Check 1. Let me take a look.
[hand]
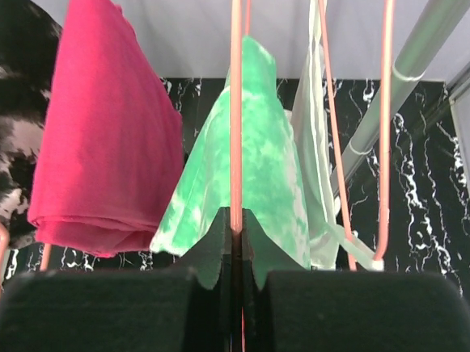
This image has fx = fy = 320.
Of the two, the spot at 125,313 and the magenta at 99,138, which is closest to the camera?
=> the spot at 125,313
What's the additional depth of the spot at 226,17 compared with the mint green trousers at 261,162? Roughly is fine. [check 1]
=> 31 centimeters
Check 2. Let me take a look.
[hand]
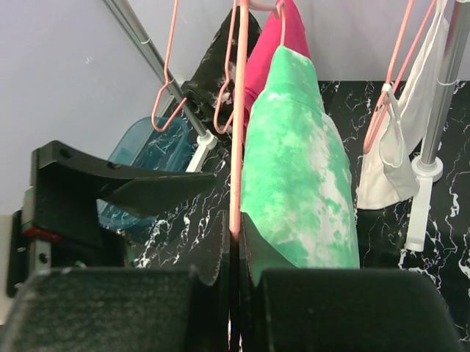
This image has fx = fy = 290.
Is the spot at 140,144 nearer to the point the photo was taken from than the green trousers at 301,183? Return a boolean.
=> false
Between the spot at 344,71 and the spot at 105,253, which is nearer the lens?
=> the spot at 105,253
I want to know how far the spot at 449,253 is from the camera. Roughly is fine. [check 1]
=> 52 centimeters
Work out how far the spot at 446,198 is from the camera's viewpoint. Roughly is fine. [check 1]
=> 55 centimeters
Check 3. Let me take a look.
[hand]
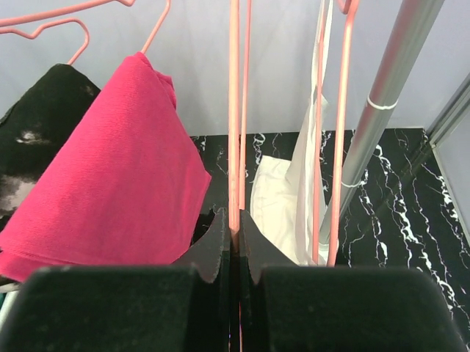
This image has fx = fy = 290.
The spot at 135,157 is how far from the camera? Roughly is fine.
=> 31 centimeters
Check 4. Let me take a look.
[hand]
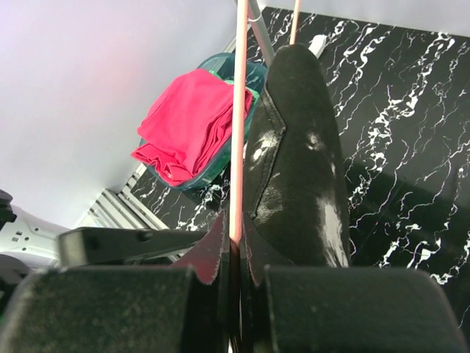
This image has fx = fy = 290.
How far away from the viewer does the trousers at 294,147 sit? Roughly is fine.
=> 21 centimeters
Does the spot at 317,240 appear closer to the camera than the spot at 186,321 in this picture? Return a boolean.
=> false
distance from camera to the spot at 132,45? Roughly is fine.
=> 74 centimeters
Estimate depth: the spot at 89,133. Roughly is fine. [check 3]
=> 27 centimeters
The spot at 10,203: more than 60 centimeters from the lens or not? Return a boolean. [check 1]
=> false
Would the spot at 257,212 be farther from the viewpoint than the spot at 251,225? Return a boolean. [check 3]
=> true
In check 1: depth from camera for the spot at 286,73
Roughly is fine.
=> 65 centimeters
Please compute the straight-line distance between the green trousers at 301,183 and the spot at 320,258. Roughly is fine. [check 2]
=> 6 centimeters
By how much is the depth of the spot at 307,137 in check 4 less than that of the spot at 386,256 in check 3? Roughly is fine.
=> 30 centimeters
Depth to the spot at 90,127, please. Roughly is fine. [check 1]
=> 27 centimeters
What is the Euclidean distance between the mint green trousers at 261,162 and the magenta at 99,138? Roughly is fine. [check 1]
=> 16 centimeters
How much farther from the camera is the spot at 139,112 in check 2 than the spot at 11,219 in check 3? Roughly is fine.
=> 85 centimeters
